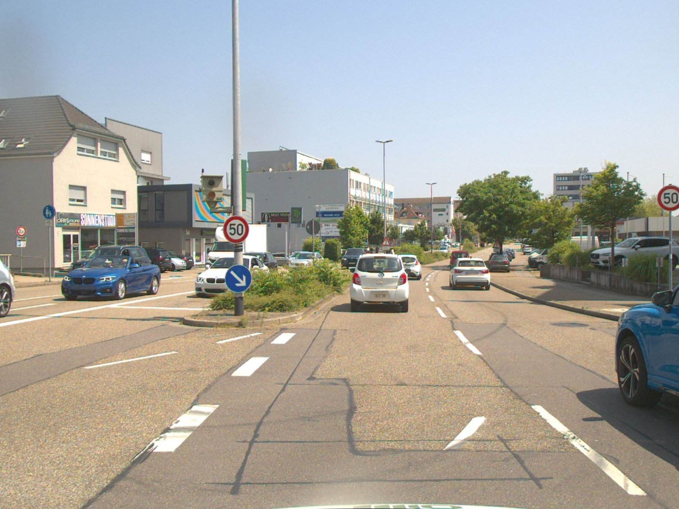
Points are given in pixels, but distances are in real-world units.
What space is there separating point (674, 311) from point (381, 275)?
38.1 feet

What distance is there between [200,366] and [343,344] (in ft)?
10.2

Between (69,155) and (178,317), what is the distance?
35.9 metres

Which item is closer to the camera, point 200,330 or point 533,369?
point 533,369

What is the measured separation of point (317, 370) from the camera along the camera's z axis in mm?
9309

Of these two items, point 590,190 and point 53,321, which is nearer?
point 53,321

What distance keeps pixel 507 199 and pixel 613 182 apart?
30970mm

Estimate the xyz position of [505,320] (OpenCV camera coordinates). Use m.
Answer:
(4.06, 1.54, 16.64)

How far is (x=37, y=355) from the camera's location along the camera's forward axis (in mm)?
10489

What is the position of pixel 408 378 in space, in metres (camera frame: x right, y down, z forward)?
(0.88, 1.50, 8.63)

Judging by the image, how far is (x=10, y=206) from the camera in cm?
4783

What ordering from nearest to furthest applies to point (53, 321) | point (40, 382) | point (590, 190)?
point (40, 382) → point (53, 321) → point (590, 190)

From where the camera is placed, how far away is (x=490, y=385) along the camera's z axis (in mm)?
8219

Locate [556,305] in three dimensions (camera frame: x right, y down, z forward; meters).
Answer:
(6.85, 1.55, 21.40)

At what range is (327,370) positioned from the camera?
942 cm

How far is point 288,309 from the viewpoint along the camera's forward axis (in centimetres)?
1684

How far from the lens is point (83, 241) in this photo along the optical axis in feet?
183

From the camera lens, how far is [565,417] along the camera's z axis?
656 cm

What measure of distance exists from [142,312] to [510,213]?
4828 cm

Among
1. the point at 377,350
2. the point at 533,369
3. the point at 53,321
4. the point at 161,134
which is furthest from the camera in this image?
the point at 161,134

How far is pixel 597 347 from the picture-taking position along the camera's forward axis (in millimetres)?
11599

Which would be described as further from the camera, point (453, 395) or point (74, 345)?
point (74, 345)

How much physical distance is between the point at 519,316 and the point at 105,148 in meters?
42.4
